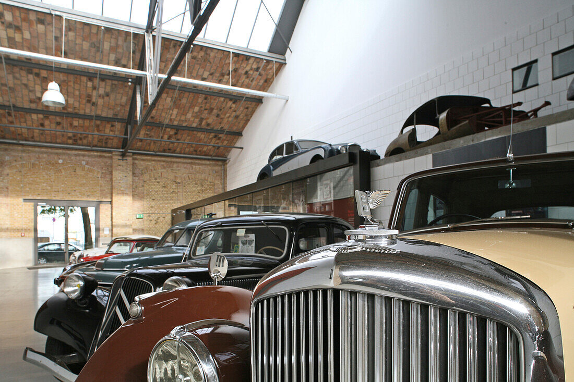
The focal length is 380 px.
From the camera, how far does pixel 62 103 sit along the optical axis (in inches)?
344

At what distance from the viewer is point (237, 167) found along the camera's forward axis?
1739cm

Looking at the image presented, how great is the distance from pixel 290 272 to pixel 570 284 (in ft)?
2.39

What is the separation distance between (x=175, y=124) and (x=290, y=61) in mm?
5540

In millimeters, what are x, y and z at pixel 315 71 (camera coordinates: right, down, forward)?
(893, -3702, 11852)

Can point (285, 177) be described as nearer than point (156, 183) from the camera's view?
Yes

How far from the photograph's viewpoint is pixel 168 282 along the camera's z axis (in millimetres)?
2697

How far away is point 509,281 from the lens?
0.89 m

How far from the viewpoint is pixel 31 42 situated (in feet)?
37.3

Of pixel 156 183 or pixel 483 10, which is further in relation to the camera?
pixel 156 183

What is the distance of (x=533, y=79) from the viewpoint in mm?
6164

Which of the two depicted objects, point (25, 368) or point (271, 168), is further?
point (271, 168)

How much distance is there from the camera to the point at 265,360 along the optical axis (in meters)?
1.23

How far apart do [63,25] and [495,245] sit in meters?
13.0

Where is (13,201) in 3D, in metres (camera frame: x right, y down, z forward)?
(-10.51, 0.42, 14.75)

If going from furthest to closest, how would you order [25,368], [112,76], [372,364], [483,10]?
[112,76] → [483,10] → [25,368] → [372,364]

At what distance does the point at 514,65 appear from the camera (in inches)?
254

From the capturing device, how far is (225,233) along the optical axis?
389 centimetres

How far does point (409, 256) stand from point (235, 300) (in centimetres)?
122

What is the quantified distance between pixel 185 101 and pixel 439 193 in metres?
13.7

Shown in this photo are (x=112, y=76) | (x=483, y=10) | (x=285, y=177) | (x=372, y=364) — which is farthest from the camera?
(x=112, y=76)

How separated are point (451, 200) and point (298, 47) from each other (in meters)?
11.7

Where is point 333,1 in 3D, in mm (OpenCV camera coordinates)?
(1320, -5416, 10984)
